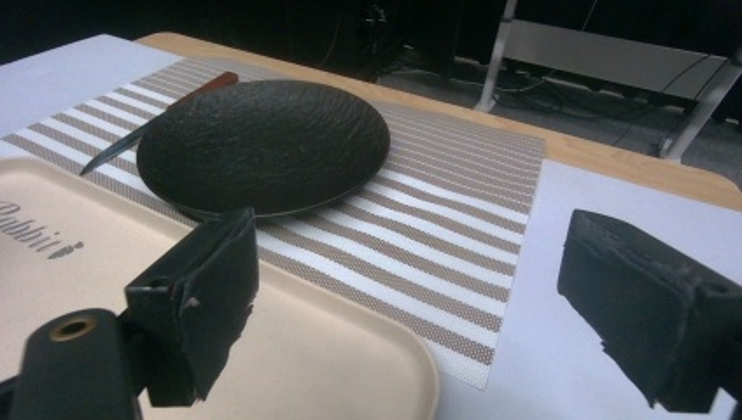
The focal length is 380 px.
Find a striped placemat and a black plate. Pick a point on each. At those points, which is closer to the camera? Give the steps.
Striped placemat: at (410, 247), depth ≈ 27.0 cm
Black plate: at (272, 144), depth ≈ 34.4 cm
Depths: 27.0 < 34.4
Closer to the camera: striped placemat
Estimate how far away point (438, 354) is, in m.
0.213
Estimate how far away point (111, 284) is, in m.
0.234
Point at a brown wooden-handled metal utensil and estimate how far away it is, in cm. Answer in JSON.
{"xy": [119, 147], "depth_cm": 34.0}
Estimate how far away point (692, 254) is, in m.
0.277
